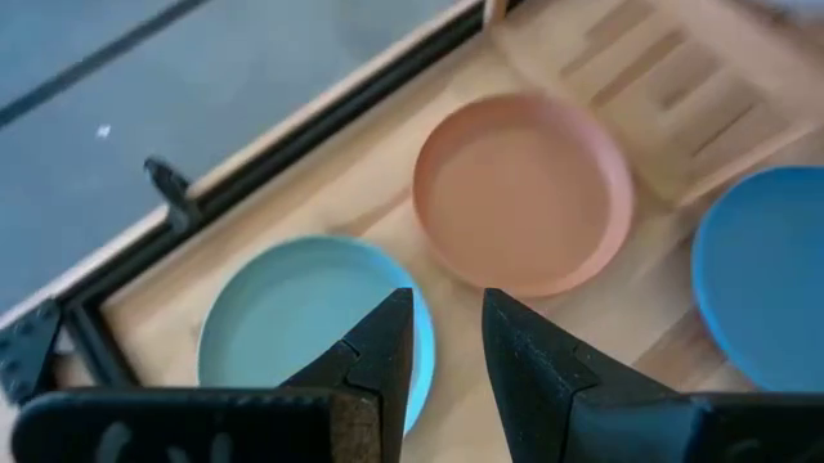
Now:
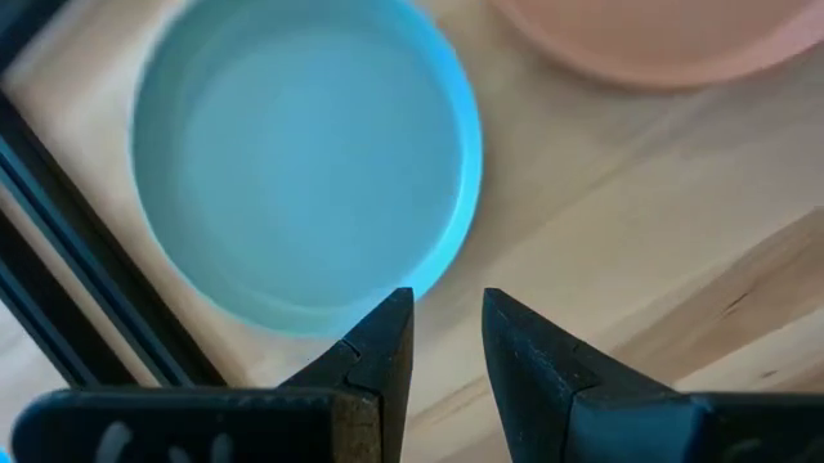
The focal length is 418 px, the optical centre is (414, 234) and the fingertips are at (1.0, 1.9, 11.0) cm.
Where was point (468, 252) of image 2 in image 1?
[427, 414]
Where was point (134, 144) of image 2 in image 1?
[201, 342]
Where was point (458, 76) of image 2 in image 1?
[417, 294]
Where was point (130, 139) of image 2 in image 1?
[200, 338]
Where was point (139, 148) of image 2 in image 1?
[201, 347]
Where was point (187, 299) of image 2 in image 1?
out of view
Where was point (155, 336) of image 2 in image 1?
out of view
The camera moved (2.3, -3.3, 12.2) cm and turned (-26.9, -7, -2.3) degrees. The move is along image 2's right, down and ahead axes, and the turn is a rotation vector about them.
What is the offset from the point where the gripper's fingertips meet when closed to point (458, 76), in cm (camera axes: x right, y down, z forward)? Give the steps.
Same point in image 1: (417, 294)
Lens distortion: small
Without the rotation = (417, 294) rotated by (26.9, 7, 2.3) degrees = (472, 93)
Shift in y = 93 - 76 = 17 px
Pixels from centre = 93 - 234 = -141 px
Depth = (focal length * move down - pixels from centre * move ahead) / shift = (418 * (-3.3) - (-141) * 12.2) / 17 = (-1379.4 - (-1720.2)) / 17 = 340.8 / 17 = 20.0 cm
Right of the camera = (x - centre x) * depth / focal length = (458 - 414) * 20.0 / 418 = 2.1 cm
Down from the camera = (y - centre y) * depth / focal length = (76 - 234) * 20.0 / 418 = -7.6 cm
Offset = (right, down, depth) - fingertips = (2.1, -7.6, 20.0) - (1.0, 1.9, 11.0) = (1.1, -9.5, 9.0) cm
Between the fingers? no
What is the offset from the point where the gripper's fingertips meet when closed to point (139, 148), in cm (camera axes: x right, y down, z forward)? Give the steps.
Same point in image 1: (201, 347)
Lens distortion: small
Without the rotation = (201, 347) rotated by (26.9, 7, 2.3) degrees = (264, 139)
Shift in x = 264 - 139 = 125 px
Pixels from centre = 264 - 414 = -150 px
Depth = (focal length * move right - pixels from centre * move ahead) / shift = (418 * 2.3 - (-150) * 12.2) / 125 = (961.4 - (-1830)) / 125 = 2791.4 / 125 = 22.3 cm
Right of the camera: about -14.9 cm
Down from the camera: about -4.7 cm
Offset = (right, down, depth) - fingertips = (-14.9, -4.7, 22.3) - (1.0, 1.9, 11.0) = (-15.9, -6.6, 11.3) cm
Between the fingers? no
